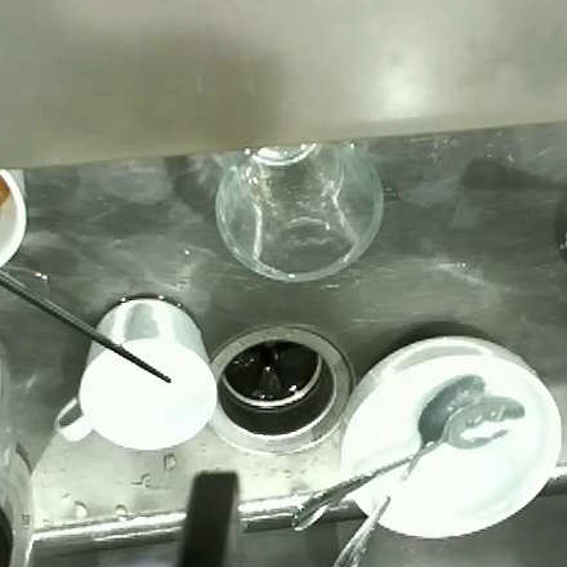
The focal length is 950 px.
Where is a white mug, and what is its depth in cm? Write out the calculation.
Pixel: (139, 411)
Endpoints: (121, 446), (182, 310)
Size in the image = √((182 - 121)² + (446 - 310)²) = 149 px
Actual size ≈ 10.1 cm
Distance = focal length · actual size / size in the image = 950 · 10.1 / 149 = 64.4 cm
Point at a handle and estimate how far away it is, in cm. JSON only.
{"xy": [70, 420], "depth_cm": 64.7}
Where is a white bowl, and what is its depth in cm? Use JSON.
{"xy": [470, 485], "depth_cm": 73.2}
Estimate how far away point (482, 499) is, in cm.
73.5
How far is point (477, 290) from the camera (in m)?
0.688
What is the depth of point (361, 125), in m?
0.400
